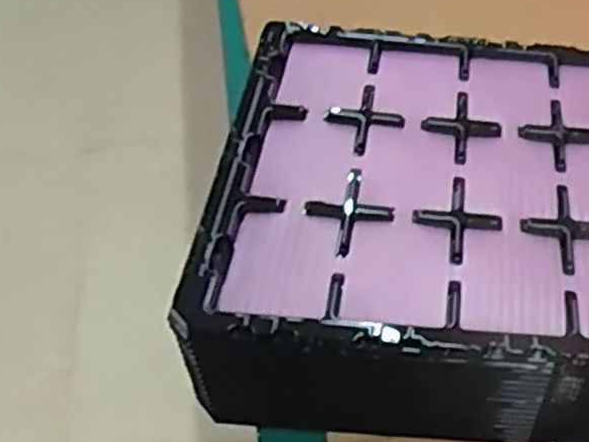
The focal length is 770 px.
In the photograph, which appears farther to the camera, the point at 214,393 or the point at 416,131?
the point at 416,131

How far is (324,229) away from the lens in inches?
23.11

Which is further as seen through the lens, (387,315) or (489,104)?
(489,104)

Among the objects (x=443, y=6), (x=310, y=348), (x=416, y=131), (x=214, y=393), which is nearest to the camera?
(x=310, y=348)

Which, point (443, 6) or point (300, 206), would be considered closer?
point (300, 206)

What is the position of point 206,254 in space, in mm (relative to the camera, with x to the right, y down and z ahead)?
(-61, 24, 578)

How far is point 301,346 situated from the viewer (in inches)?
20.53

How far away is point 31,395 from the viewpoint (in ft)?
5.27

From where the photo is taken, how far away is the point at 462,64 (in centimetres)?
70.6

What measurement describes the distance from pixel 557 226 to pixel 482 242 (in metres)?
0.06

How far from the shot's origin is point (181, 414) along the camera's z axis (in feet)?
5.21

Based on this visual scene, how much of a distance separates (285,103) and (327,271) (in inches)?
7.09

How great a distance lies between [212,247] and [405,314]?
0.15 metres

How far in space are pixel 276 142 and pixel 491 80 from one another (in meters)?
0.21

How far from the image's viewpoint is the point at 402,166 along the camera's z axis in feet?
2.07

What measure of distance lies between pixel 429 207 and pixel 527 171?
9.2cm

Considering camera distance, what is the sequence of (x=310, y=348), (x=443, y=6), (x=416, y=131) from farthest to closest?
(x=443, y=6)
(x=416, y=131)
(x=310, y=348)

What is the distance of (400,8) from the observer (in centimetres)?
99.1

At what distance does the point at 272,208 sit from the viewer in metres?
0.60

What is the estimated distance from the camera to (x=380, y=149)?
0.65m

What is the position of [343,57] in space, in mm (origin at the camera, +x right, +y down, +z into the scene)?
(46, -149, 716)

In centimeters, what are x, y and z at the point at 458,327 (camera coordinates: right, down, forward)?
(11.1, 7.3, 51.5)

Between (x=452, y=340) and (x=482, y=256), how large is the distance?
79 millimetres
